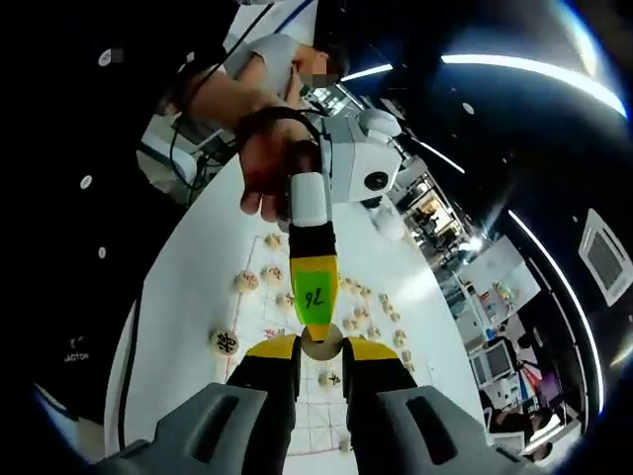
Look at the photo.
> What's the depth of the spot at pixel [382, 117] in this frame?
about 159 mm
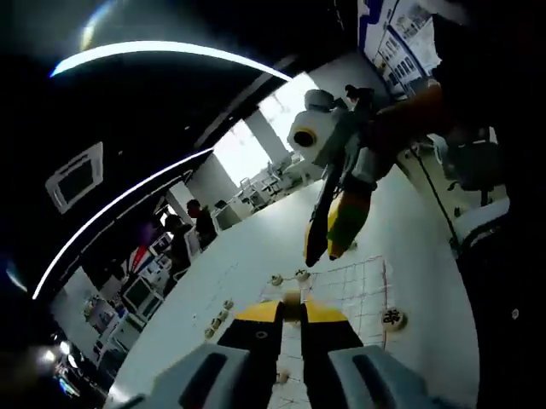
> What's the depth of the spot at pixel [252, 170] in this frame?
about 5044 mm
